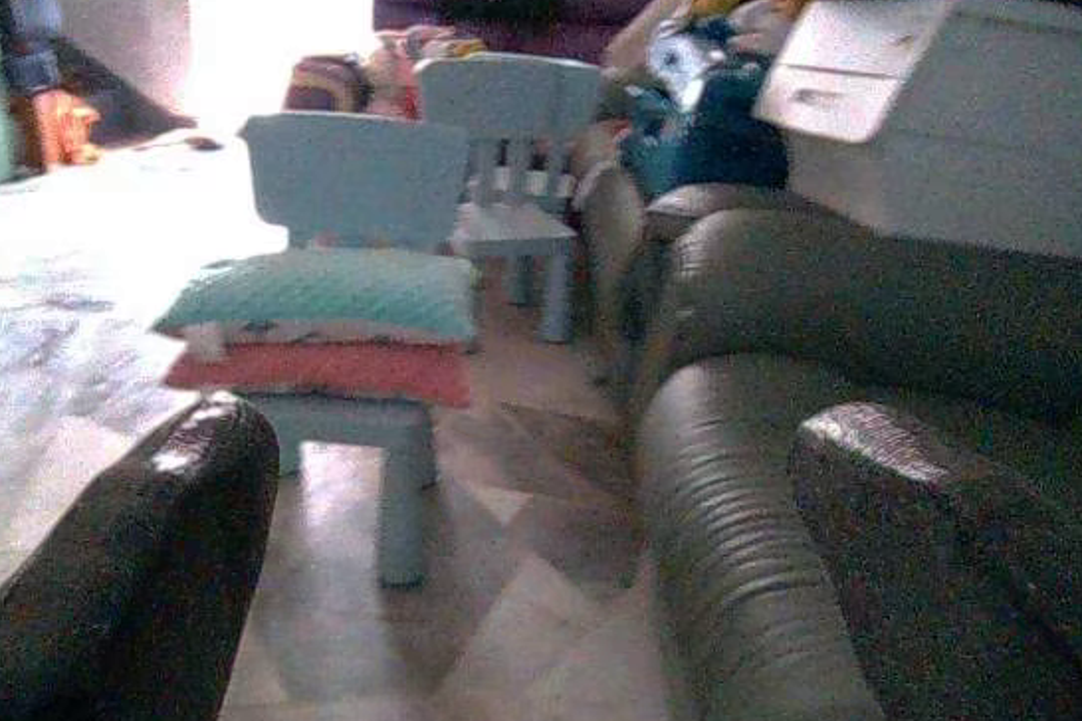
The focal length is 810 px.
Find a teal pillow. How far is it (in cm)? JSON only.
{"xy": [335, 294], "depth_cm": 112.4}
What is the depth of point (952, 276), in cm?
102.2
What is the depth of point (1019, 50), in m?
0.969
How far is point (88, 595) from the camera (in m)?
0.063
